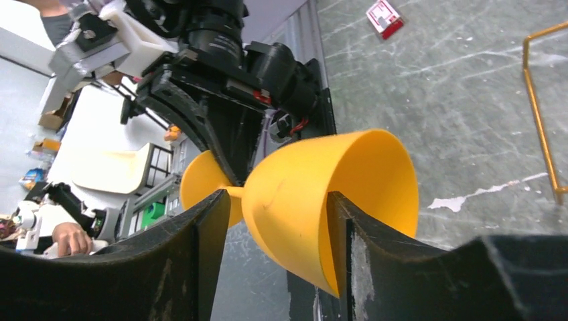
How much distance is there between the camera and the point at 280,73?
1.391 ft

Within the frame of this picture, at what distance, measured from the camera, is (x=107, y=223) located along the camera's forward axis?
0.877 m

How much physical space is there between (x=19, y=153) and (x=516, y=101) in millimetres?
3048

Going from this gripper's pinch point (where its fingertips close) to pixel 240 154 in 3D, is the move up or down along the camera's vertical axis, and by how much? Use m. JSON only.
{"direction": "up", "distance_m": 0.023}

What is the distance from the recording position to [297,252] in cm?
14.0

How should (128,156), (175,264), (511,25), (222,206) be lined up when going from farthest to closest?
1. (128,156)
2. (511,25)
3. (222,206)
4. (175,264)

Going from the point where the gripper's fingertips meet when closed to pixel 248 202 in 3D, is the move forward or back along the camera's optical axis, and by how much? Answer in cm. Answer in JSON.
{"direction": "forward", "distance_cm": 2.5}

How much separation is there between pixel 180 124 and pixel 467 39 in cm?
35.7

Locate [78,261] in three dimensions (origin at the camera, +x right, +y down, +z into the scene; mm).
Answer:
(-33, 16, 44)

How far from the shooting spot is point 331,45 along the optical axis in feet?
1.789

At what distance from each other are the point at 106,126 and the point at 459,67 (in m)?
2.848

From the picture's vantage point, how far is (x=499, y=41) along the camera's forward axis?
0.334 metres

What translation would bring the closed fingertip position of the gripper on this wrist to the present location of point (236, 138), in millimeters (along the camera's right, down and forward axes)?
(-42, -37, 111)

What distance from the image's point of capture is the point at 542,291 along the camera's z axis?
30 mm

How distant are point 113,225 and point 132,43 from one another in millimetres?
857

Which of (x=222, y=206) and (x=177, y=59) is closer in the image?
(x=222, y=206)

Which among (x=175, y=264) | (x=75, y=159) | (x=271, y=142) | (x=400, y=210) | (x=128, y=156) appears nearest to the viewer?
(x=175, y=264)

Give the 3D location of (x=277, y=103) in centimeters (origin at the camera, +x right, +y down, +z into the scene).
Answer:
(-1.8, -8.5, 44.8)

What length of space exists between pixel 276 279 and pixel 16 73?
3.238 meters

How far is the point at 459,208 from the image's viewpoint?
30.3 cm

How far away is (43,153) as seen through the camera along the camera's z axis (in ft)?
7.649

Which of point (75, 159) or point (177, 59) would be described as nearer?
point (177, 59)

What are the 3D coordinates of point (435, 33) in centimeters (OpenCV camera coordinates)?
(20.2, -17.3, 39.7)

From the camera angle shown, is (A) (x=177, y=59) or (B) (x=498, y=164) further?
(B) (x=498, y=164)

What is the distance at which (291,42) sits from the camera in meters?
0.646

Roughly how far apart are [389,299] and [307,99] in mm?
444

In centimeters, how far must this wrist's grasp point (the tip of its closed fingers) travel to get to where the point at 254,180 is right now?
3.1
